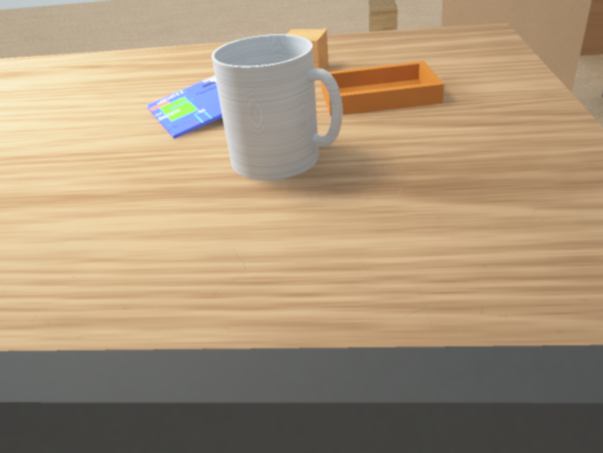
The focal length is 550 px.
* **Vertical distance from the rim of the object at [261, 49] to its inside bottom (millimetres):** 101
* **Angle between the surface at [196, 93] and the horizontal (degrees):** 9
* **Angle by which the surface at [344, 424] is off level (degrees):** 90
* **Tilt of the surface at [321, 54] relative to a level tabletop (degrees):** 89
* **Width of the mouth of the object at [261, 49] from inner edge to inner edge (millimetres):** 85
